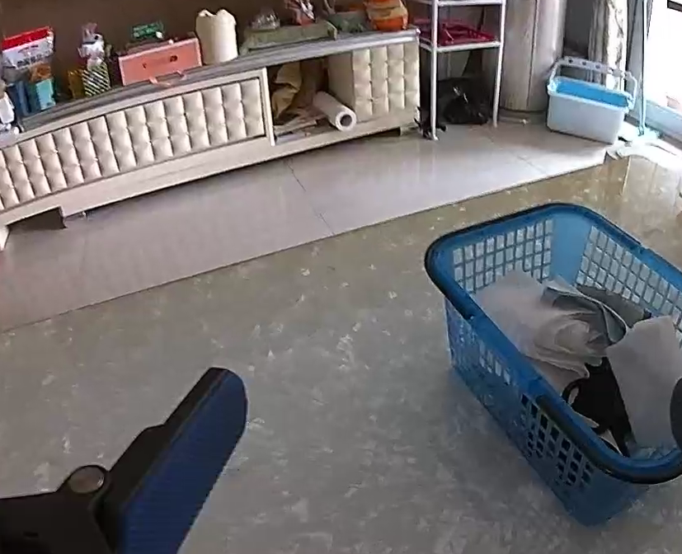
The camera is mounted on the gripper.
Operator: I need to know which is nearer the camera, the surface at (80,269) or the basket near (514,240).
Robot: The basket near (514,240).
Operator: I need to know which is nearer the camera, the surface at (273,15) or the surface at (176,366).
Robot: The surface at (176,366).
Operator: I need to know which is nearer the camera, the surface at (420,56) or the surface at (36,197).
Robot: The surface at (36,197).
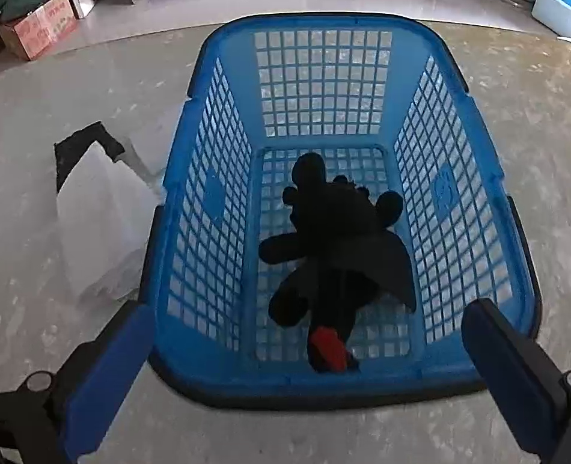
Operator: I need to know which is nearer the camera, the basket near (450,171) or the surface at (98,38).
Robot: The basket near (450,171).
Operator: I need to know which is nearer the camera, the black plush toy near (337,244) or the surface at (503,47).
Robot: The black plush toy near (337,244).
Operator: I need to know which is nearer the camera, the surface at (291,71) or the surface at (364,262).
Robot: The surface at (364,262).
